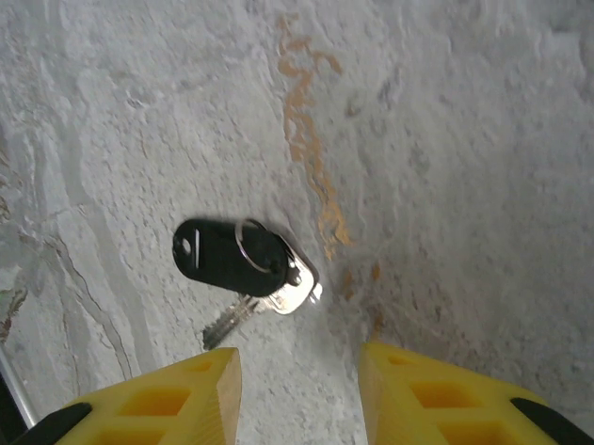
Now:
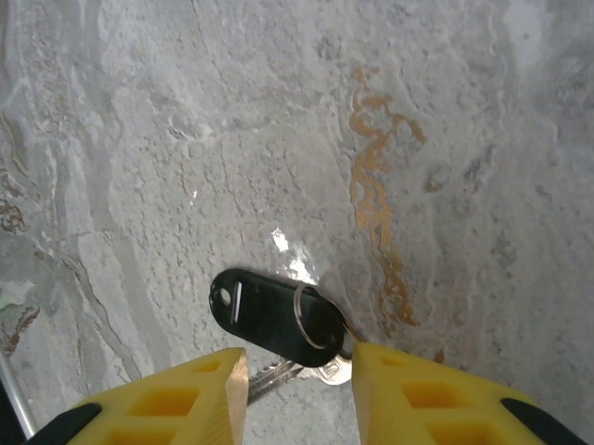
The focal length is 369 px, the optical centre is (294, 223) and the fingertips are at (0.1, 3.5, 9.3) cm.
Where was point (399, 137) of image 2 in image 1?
[320, 73]
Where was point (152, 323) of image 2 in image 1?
[127, 285]
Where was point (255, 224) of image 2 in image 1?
[207, 174]
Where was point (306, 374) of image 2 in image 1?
[261, 308]
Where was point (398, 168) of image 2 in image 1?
[322, 101]
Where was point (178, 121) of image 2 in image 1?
[134, 92]
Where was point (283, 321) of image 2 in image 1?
[236, 258]
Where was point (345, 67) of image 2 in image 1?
[269, 18]
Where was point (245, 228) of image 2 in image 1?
[198, 179]
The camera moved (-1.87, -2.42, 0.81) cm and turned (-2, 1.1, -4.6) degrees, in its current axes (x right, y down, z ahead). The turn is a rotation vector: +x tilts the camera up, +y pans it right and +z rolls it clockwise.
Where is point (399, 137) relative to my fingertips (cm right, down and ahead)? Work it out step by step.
In image 1: (320, 73)
Lens distortion: small
Corrected for the turn = (320, 73) rotated by (2, -1.1, 4.6) degrees = (326, 60)
Disparity in y = 60 − 137 = -77 px
Pixels from centre = 60 − 223 = -163 px
Depth = (focal length × move down − pixels from centre × move ahead) / disparity = (369 × (-2.42) − (-163) × 0.81) / (-77) = (-892.98 − (-132.03)) / (-77) = -760.95 / (-77) = 9.9 cm
Right of the camera = (x − centre x) × depth / focal length = (399 − 294) × 9.9 / 369 = 2.8 cm
Down from the camera = (y − centre y) × depth / focal length = (137 − 223) × 9.9 / 369 = -2.3 cm
Offset = (right, down, depth) − fingertips = (2.8, -2.3, 9.9) − (0.1, 3.5, 9.3) = (2.7, -5.8, 0.6) cm
Between the fingers? no
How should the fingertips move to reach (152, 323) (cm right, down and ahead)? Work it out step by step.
In image 1: (127, 285)
Lens distortion: small
Corrected for the turn = (127, 285) rotated by (2, -1.1, 4.6) degrees = (115, 258)
Disparity in y = 258 − 323 = -65 px
Pixels from centre = 258 − 223 = 35 px
Depth = (focal length × move down − pixels from centre × move ahead) / disparity = (369 × (-2.42) − 35 × 0.81) / (-65) = (-892.98 − 28.35) / (-65) = -921.33 / (-65) = 14.2 cm
Right of the camera = (x − centre x) × depth / focal length = (152 − 294) × 14.2 / 369 = -5.5 cm
Down from the camera = (y − centre y) × depth / focal length = (323 − 223) × 14.2 / 369 = 3.8 cm
Offset = (right, down, depth) − fingertips = (-5.5, 3.8, 14.2) − (0.1, 3.5, 9.3) = (-5.6, 0.3, 4.9) cm
Between the fingers? no
